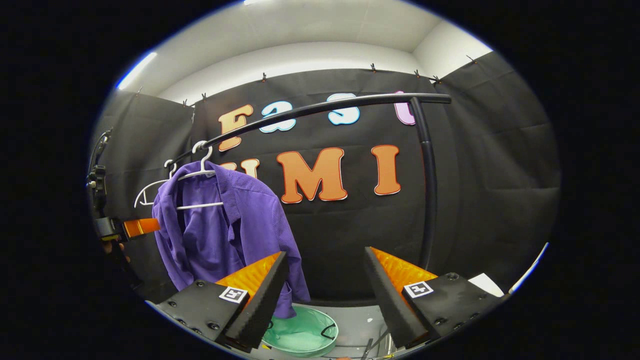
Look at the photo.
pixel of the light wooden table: no light wooden table in view
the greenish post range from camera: no greenish post in view
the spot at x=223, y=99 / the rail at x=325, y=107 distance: 112.5 cm
